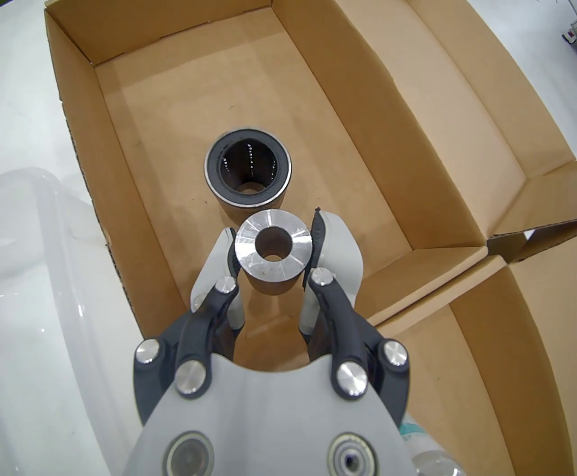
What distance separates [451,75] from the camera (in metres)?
0.23

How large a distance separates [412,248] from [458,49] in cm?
26.9

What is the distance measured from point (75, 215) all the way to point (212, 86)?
0.17 m

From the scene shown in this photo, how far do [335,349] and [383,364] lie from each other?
0.02m

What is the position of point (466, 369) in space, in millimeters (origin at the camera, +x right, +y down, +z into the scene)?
(167, 130, 182)

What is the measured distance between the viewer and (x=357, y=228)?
0.638ft

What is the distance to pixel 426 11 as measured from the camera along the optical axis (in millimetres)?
255

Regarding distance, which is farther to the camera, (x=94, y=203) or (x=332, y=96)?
(x=332, y=96)

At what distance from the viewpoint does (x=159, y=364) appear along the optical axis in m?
0.06

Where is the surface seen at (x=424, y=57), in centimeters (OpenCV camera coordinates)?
(13.9, -16.9, 20.0)

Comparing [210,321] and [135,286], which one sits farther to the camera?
[135,286]

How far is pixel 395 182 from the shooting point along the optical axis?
7.16 inches

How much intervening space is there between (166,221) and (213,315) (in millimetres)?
134

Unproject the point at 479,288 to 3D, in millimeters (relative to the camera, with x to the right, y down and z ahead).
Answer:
(150, 46, 156)

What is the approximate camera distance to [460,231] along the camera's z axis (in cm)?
14.6

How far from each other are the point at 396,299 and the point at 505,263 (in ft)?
0.26

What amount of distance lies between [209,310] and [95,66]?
283mm

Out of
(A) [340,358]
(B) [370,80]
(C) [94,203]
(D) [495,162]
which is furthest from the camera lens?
(D) [495,162]

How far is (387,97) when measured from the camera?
0.15 meters

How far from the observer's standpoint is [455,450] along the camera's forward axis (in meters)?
0.17

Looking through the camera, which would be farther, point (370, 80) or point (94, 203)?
point (370, 80)

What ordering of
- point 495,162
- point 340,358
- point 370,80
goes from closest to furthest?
point 340,358
point 370,80
point 495,162

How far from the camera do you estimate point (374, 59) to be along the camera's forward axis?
0.15 m
